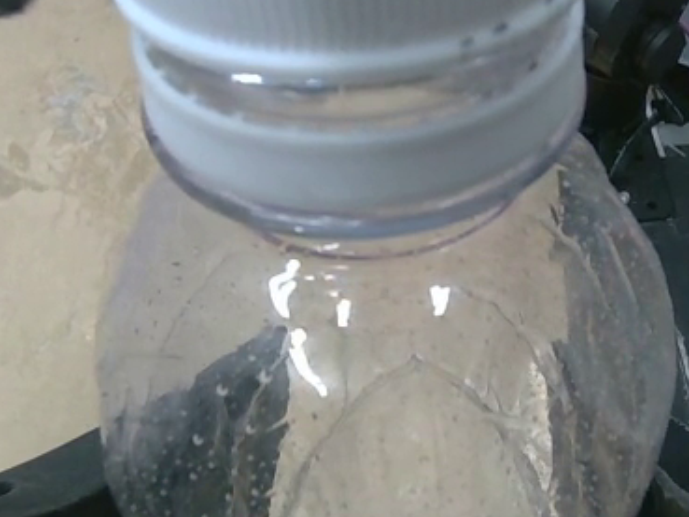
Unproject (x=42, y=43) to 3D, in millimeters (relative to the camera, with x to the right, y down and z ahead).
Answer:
(-233, -168, 602)

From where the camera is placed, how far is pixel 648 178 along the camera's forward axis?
0.479 metres

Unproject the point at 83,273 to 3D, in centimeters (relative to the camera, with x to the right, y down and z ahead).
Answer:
(-16.5, 0.9, 49.5)

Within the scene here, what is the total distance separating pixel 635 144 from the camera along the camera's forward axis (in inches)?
19.39

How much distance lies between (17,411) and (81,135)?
7.96 inches

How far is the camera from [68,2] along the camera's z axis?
0.623 metres

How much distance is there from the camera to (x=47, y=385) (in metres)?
0.460

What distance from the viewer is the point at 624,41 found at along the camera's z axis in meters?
0.393

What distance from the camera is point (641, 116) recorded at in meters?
0.491

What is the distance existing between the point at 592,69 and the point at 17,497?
1.427ft

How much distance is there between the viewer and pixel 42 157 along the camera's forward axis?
545mm

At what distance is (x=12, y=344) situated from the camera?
1.560ft

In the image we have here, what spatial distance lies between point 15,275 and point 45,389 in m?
0.085

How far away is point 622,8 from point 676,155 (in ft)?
0.479

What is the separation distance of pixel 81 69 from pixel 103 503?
560 millimetres

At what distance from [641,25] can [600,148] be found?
11.5 centimetres

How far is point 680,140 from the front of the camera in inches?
19.38

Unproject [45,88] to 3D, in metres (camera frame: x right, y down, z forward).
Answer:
(-0.221, -0.128, 0.578)
